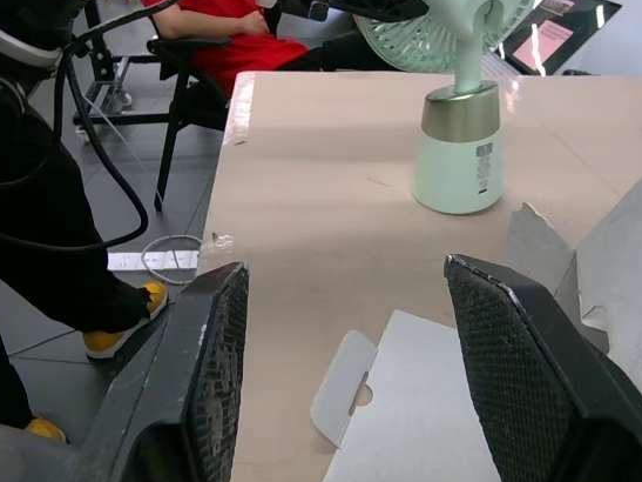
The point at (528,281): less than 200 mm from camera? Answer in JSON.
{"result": true}

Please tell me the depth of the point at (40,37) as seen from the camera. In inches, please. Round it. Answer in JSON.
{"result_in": 11}

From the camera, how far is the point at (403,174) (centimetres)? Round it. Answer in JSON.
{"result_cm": 44}

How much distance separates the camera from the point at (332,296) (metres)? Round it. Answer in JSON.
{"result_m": 0.31}

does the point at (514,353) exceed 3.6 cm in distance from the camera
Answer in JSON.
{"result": true}

